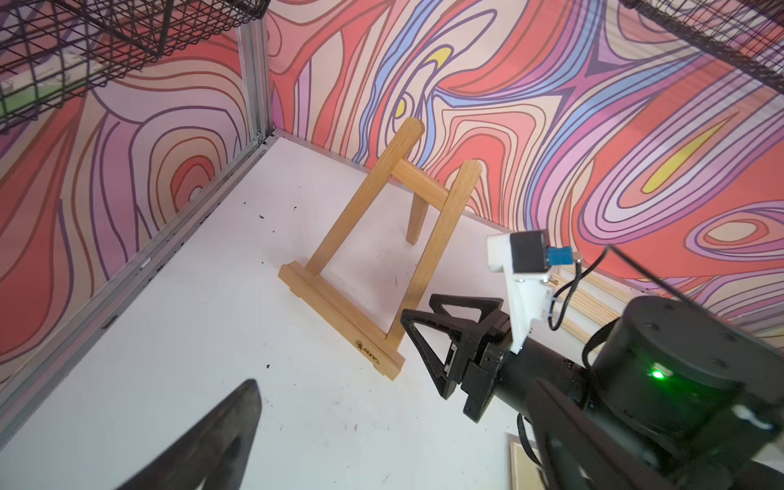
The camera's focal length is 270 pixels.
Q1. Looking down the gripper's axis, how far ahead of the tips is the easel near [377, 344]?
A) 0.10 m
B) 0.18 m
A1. B

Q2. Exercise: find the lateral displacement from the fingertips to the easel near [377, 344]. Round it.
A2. Left: 0.02 m.

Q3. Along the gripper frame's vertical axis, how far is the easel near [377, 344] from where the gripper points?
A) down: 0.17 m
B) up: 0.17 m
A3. A

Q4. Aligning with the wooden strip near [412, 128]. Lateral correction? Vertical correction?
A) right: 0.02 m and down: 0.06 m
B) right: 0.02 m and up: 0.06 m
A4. B

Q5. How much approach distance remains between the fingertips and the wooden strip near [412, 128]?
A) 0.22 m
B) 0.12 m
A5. A

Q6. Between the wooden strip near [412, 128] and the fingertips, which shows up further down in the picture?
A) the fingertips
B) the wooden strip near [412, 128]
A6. A

